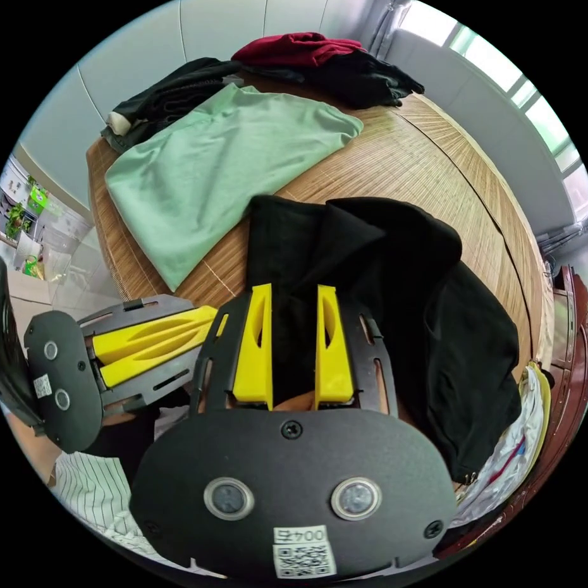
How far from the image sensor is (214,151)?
18.5 cm

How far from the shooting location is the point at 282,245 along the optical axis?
0.578 feet

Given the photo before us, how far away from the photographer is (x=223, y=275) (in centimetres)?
17.0

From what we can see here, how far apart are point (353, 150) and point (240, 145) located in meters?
0.18

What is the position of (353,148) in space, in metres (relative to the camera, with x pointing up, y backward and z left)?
(0.250, -0.234, -0.100)

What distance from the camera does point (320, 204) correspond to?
0.625 ft

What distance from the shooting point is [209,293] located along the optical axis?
0.17 m

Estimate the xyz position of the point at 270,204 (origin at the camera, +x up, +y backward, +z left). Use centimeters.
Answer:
(9.9, -18.1, 2.6)

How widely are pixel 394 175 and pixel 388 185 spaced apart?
3.8cm

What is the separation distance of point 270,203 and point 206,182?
8.8 centimetres

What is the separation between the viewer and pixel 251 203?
0.19 metres

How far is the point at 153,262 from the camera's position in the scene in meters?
0.16

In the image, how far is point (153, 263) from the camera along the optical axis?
0.16 metres

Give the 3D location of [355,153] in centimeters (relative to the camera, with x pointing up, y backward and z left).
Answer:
(23.3, -23.1, -10.0)

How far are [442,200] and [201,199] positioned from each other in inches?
15.93

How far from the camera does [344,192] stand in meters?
0.21

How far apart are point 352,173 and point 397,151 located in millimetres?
166

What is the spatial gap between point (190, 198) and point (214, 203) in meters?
0.03
